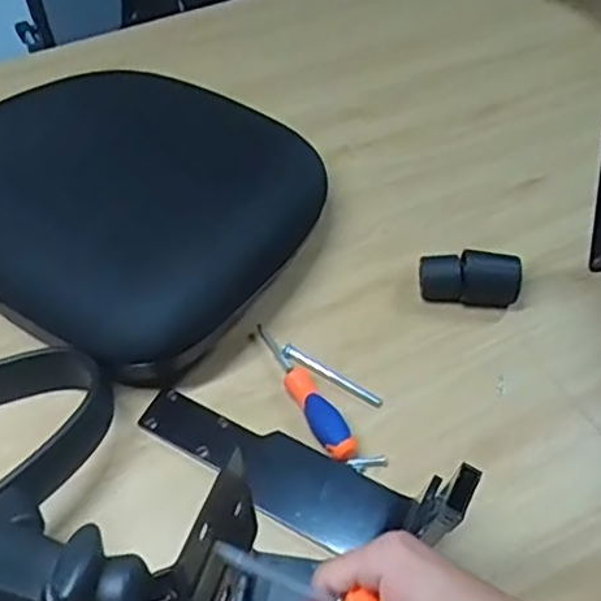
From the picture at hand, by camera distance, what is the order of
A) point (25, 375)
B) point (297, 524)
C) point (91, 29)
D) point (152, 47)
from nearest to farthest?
1. point (297, 524)
2. point (25, 375)
3. point (152, 47)
4. point (91, 29)

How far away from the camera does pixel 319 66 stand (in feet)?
4.568

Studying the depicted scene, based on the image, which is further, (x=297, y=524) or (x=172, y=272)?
(x=172, y=272)

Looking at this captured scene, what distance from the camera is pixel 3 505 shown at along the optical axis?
583 millimetres

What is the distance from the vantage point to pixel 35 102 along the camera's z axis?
36.82 inches

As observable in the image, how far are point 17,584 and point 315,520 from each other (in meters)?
0.393

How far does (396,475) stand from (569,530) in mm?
166

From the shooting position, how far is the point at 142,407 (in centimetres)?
76.1

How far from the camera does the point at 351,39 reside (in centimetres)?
133.5

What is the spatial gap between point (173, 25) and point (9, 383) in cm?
76.1

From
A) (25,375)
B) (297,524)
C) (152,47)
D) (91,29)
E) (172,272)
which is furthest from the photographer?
(91,29)

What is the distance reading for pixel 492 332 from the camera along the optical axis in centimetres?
81.4

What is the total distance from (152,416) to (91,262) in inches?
8.91

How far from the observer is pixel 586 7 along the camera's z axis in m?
1.250

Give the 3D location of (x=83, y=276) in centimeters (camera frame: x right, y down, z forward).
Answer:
(-26.0, -2.9, 87.1)

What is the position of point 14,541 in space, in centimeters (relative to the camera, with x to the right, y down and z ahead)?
(-13.3, 11.2, 34.4)

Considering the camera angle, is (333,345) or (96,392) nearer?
(96,392)

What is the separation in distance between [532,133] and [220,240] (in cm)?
52.0

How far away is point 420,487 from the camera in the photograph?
0.691 meters

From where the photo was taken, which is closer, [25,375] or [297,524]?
[297,524]

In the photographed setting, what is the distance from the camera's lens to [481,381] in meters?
0.786

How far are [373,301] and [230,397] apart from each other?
0.675ft

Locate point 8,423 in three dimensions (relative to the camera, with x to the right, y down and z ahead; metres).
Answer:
(-0.298, 0.125, 0.748)
